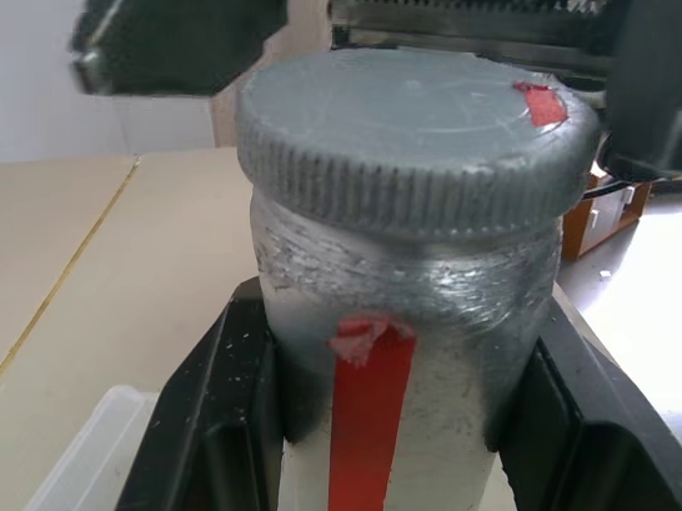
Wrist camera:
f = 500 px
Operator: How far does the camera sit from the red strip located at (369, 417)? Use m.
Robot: 0.065
